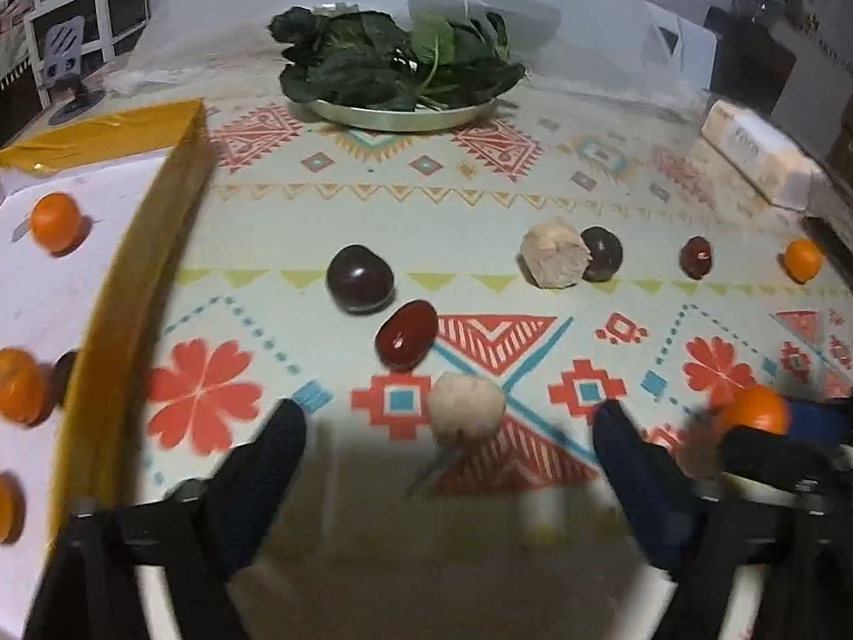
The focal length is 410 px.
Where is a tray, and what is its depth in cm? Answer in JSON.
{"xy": [135, 171], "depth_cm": 21.9}
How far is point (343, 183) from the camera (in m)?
0.238
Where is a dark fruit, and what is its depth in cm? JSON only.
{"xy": [358, 277], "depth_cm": 16.5}
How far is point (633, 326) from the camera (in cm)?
19.6
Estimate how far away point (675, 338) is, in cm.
19.5
